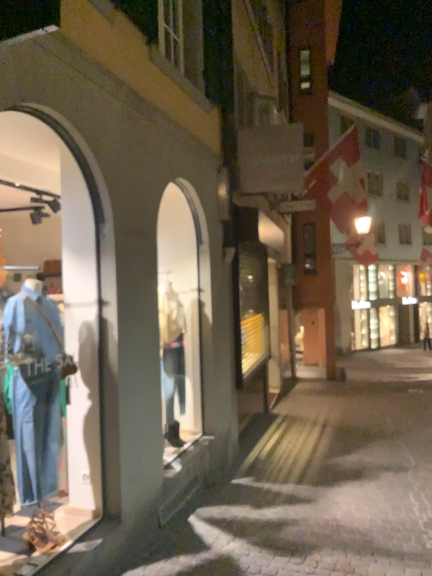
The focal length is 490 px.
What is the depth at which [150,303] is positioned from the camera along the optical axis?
364 centimetres

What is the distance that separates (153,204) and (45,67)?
4.64 feet

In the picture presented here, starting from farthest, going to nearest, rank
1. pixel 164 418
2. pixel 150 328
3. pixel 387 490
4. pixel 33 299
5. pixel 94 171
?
pixel 387 490
pixel 164 418
pixel 150 328
pixel 94 171
pixel 33 299

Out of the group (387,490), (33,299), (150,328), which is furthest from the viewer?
(387,490)

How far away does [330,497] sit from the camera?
4.44 metres

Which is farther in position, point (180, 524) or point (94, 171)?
point (180, 524)

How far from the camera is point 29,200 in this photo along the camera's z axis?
4.17m

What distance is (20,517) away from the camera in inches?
113

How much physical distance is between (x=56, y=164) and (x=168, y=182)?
102 centimetres

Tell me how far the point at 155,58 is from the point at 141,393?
274 centimetres

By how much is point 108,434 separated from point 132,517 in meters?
0.65

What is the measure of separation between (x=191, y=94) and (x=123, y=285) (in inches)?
96.8

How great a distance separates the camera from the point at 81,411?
3402mm

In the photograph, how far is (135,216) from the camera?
3553 millimetres

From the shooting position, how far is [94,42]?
314 cm

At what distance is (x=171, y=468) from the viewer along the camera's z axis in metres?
4.23

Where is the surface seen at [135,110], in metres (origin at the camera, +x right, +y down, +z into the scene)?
(-0.60, -1.29, 3.67)

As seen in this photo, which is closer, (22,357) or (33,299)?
(22,357)

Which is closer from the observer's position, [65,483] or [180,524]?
[65,483]

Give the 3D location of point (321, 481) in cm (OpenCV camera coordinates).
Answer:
(106, 198, 481)

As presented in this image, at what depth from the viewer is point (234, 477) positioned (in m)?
4.85

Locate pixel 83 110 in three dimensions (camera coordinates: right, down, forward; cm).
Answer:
(-82, -107, 304)

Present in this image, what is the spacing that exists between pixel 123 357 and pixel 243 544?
1605 millimetres
